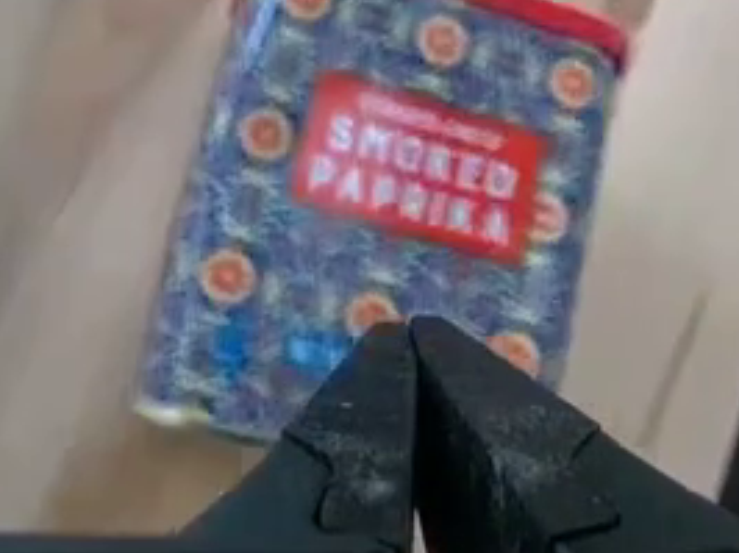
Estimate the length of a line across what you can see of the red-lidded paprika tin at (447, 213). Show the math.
Real size ≈ 6.3 cm
Opposite edges: (195, 163), (584, 241)
Apparent size = √((584 - 195)² + (241 - 163)²) = 397 px
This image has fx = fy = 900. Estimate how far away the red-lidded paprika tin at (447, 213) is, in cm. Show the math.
Depth = focal length · real size / apparent size = 900 · 6.3 / 397 = 14.3 cm
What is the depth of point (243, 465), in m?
0.169
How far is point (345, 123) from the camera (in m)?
0.139
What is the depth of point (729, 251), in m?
0.201
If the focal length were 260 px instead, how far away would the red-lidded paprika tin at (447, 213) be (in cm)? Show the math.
Depth = focal length · real size / apparent size = 260 · 6.3 / 397 = 4.1 cm
